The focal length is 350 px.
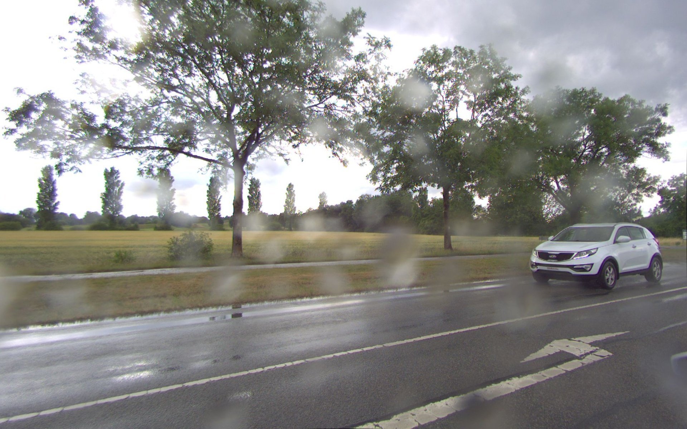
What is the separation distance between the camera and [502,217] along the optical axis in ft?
259

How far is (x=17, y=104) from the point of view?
11.2 m

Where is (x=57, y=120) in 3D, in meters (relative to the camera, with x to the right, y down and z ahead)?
(-10.03, -3.22, 12.22)

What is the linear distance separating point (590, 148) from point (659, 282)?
22.2 meters

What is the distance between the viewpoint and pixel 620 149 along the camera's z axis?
24.0 meters

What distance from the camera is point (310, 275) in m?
10.7

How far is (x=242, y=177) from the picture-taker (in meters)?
20.0

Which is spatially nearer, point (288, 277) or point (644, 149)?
point (288, 277)

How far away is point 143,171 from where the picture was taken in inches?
680

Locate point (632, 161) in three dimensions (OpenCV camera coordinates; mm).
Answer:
(23859, -4431, 29338)

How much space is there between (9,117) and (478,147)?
20649 millimetres

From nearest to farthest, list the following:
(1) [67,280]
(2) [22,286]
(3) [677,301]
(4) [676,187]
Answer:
(3) [677,301] < (2) [22,286] < (1) [67,280] < (4) [676,187]

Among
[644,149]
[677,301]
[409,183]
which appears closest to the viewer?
[677,301]

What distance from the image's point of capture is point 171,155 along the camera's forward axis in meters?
17.0

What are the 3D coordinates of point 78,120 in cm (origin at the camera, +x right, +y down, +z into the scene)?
(-863, -300, 1135)

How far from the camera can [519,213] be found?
250ft

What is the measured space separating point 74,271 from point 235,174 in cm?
707

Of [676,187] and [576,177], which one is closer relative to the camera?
[576,177]

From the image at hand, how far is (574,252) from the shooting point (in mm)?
9272

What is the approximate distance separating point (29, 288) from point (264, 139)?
12607 mm

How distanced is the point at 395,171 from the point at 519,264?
1041 cm

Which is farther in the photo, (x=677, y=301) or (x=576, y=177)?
(x=576, y=177)

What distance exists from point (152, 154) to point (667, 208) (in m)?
92.2
